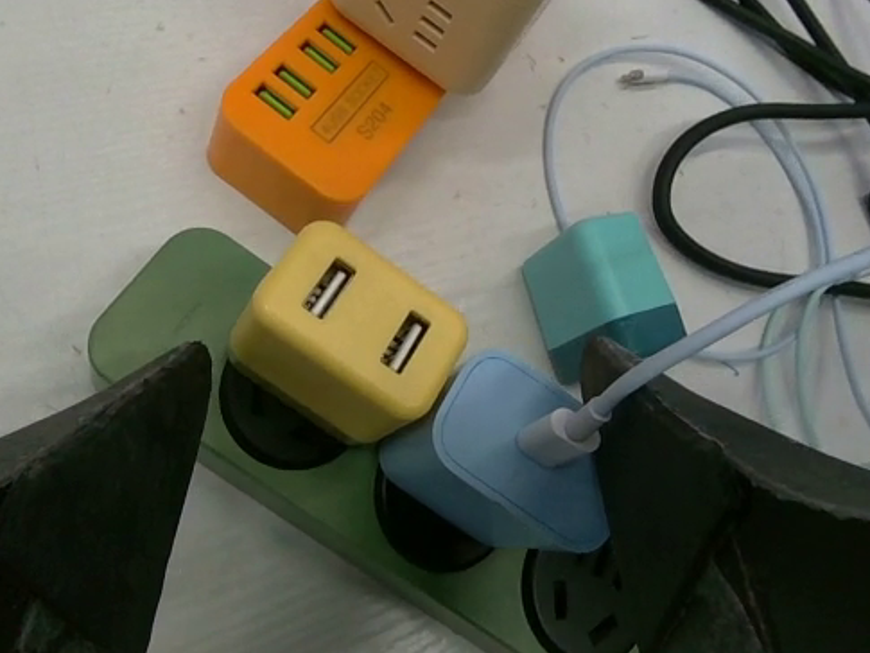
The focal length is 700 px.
**Question:** If you walked around to the far side and faced the camera, would the green power strip be on your left or right relative to the light blue plug at (456, 461)?
**Answer:** right

**Question:** Numbering the items starting from the image's left edge, which gets number 1, the teal USB plug at (596, 282) or the light blue plug at (456, 461)?
**Answer:** the light blue plug

**Question:** A speaker who always confuses left and right asks for 'the right one' of the teal USB plug at (596, 282) and the green power strip in this picture. Which do they actually want, the teal USB plug at (596, 282) or the green power strip?
**Answer:** the green power strip

**Question:** Sorting by position in the frame with the highest in the image listed first, which of the orange USB hub or the green power strip comes first?
**Answer:** the orange USB hub

**Question:** With y measured upward from the image's bottom edge, which of the light blue plug at (456, 461) or the teal USB plug at (596, 282) comes first when sorting by y descending?
**Answer:** the teal USB plug

